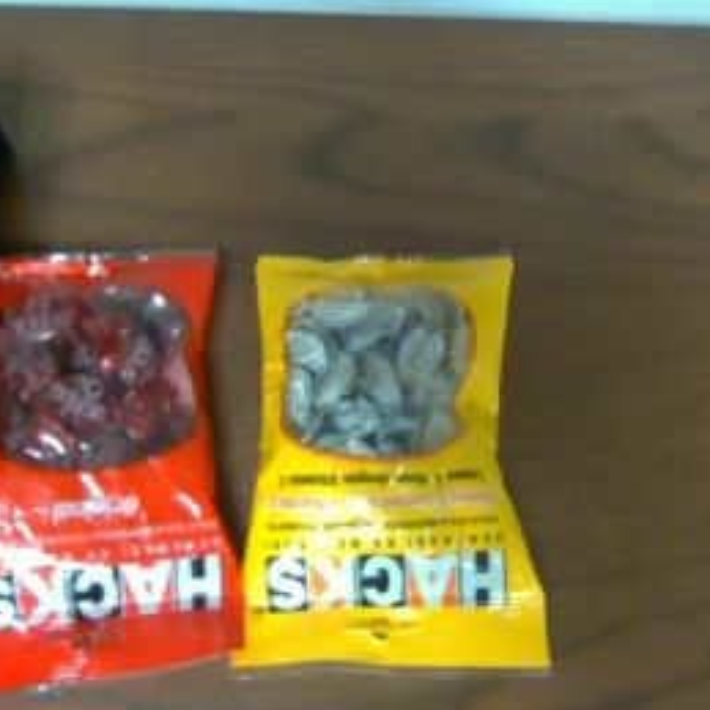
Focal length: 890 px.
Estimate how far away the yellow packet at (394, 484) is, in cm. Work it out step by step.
Actual size: about 16.2 cm
Edge pixels: (391, 667), (399, 259)
Apparent size = sqrt((399 - 391)^2 + (667 - 259)^2) = 408 px
Depth = focal length * actual size / apparent size = 890 * 16.2 / 408 = 35.3 cm
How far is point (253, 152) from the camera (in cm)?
43.5
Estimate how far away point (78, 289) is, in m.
0.36
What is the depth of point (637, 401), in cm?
39.1
